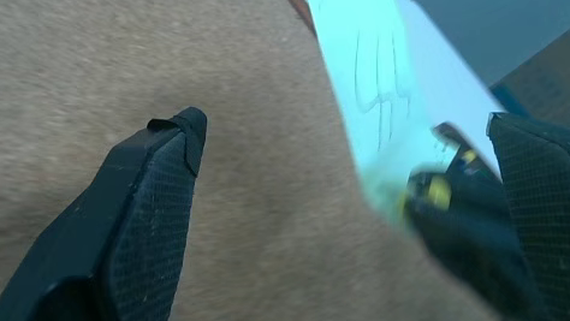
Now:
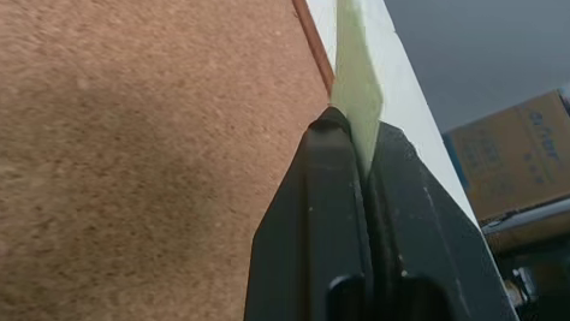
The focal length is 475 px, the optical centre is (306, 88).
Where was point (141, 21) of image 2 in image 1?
[150, 68]
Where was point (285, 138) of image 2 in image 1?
[312, 134]
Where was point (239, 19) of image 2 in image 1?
[243, 38]
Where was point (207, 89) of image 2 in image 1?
[225, 110]
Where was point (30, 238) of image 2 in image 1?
hidden
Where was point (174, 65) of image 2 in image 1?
[189, 98]
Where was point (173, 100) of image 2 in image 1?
hidden
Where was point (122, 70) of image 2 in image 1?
[142, 116]
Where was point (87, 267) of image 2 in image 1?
hidden
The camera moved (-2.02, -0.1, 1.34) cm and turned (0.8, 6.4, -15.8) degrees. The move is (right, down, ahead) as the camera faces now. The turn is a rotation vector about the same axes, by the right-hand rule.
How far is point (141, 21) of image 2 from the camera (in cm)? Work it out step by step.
Same point in image 1: (150, 68)
Lens distortion: small
Corrected for the turn = (150, 68) rotated by (-0.8, -6.4, 15.8) degrees = (101, 23)
Shift in x = 101 − 141 = -40 px
Pixels from centre = 101 − 306 = -205 px
Depth = (focal length × move right − pixels from centre × move ahead) ÷ shift = (475 × (-2.02) − (-205) × 1.34) ÷ (-40) = (-959.5 − (-274.7)) ÷ (-40) = -684.8 ÷ (-40) = 17.1 cm
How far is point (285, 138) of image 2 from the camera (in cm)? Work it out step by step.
Same point in image 1: (312, 134)
Lens distortion: small
Corrected for the turn = (312, 134) rotated by (-0.8, -6.4, 15.8) degrees = (246, 134)
Shift in x = 246 − 285 = -39 px
Pixels from centre = 246 − 306 = -60 px
Depth = (focal length × move right − pixels from centre × move ahead) ÷ shift = (475 × (-2.02) − (-60) × 1.34) ÷ (-39) = (-959.5 − (-80.4)) ÷ (-39) = -879.1 ÷ (-39) = 22.5 cm
